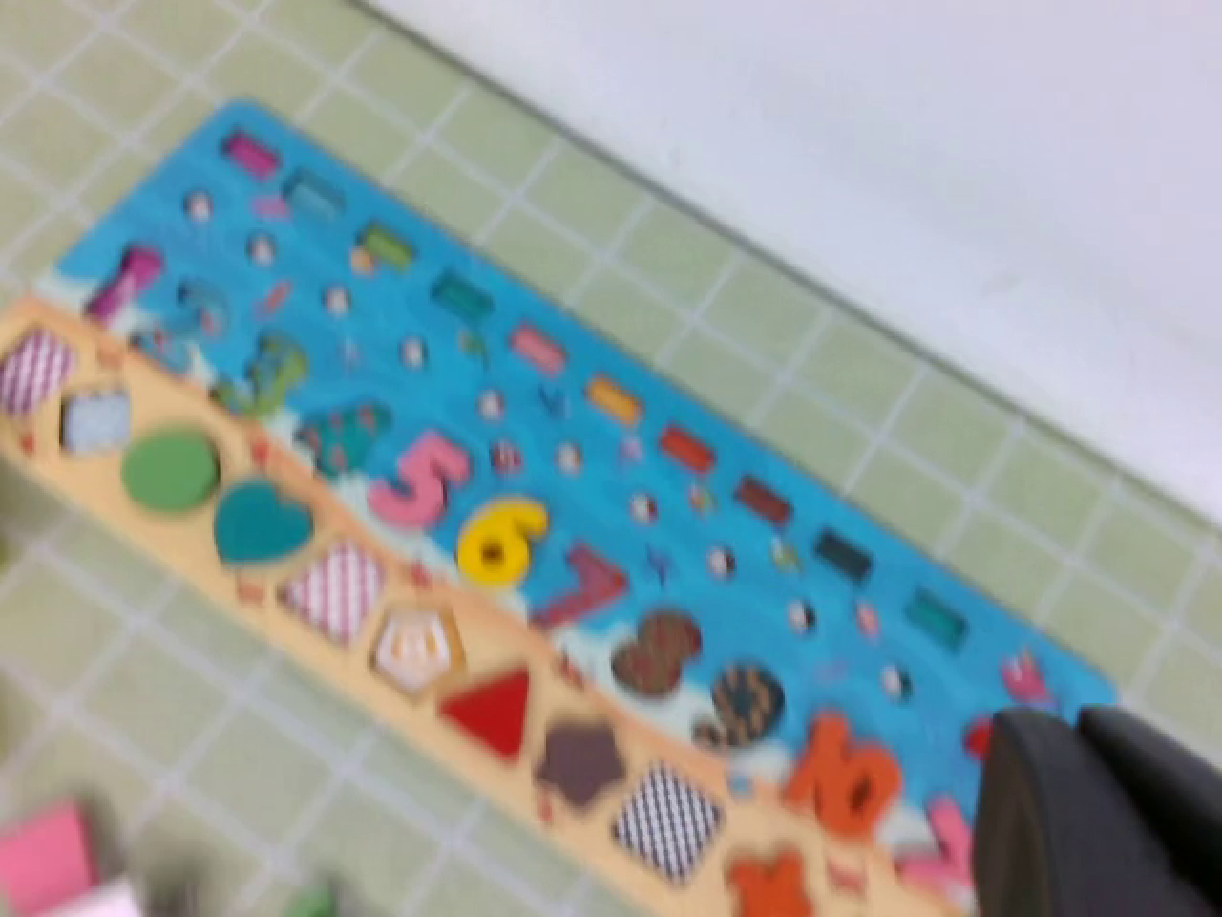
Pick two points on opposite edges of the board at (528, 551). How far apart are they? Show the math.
Physical size ~ 18.4 cm
Edge pixels: (405, 734), (650, 372)
Size in the image = sqrt((650 - 405)**2 + (734 - 372)**2) = 437 px
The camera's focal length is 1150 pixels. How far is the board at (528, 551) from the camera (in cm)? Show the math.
Distance = focal length * physical size / size in the image = 1150 * 18.4 / 437 = 48.4 cm
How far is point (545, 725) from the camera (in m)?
0.446
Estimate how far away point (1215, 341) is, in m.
0.438
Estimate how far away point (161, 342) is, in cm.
46.2
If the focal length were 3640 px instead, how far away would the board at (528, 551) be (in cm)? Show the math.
Distance = focal length * physical size / size in the image = 3640 * 18.4 / 437 = 153.3 cm
